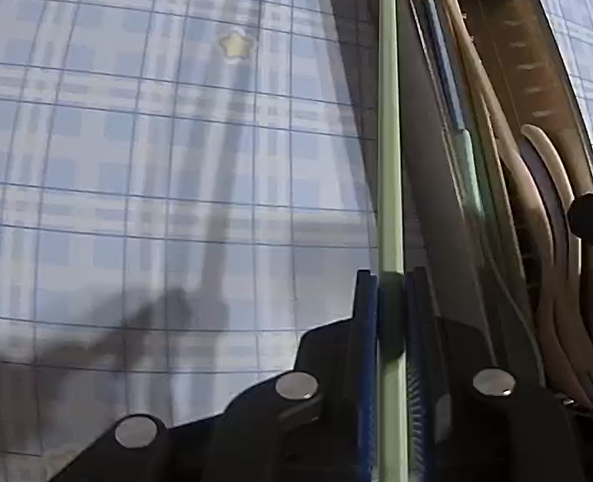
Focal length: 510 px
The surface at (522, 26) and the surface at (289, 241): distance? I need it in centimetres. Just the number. 17.8
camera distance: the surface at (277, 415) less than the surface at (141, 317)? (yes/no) yes
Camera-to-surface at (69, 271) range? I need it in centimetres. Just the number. 17.8
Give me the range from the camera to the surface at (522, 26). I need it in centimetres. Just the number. 24.6
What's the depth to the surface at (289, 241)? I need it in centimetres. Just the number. 20.8
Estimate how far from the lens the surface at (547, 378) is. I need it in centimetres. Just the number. 21.4
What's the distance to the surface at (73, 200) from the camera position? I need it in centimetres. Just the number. 18.3
